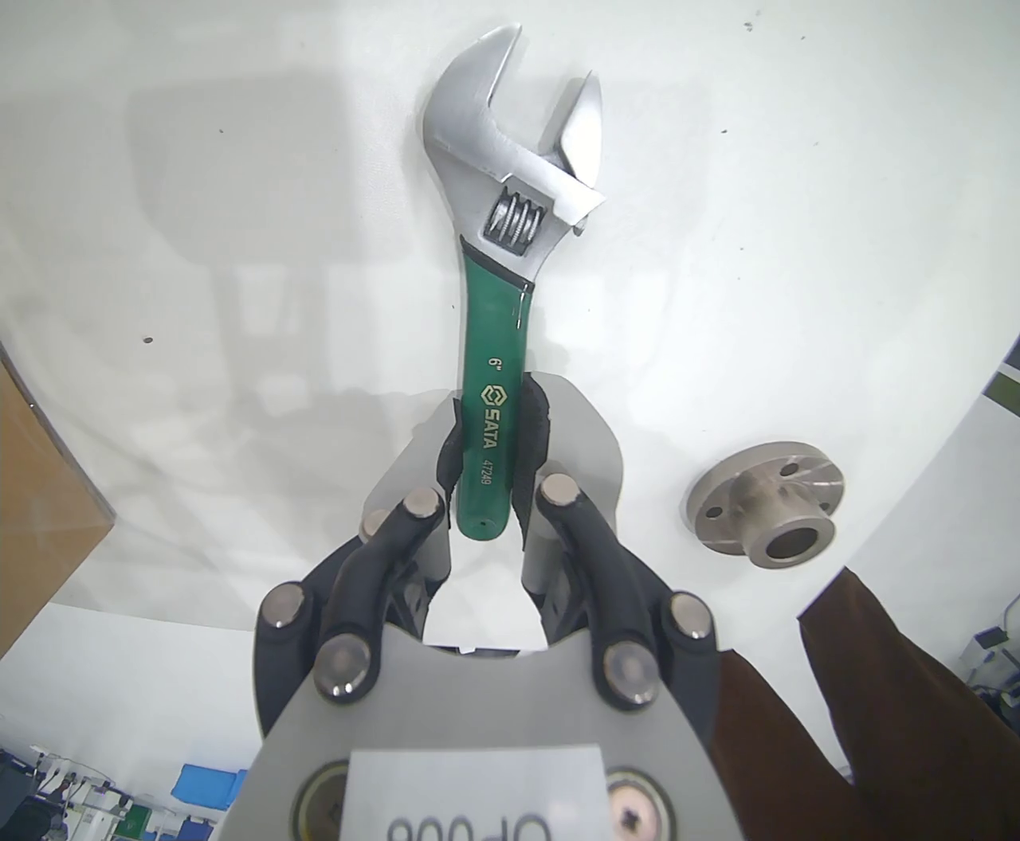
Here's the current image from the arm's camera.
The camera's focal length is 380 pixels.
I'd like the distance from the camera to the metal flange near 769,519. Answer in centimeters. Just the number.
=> 12.5
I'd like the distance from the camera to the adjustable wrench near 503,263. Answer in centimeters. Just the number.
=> 9.0
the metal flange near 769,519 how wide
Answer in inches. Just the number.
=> 1.8
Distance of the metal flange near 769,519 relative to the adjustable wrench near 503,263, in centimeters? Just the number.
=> 12.3
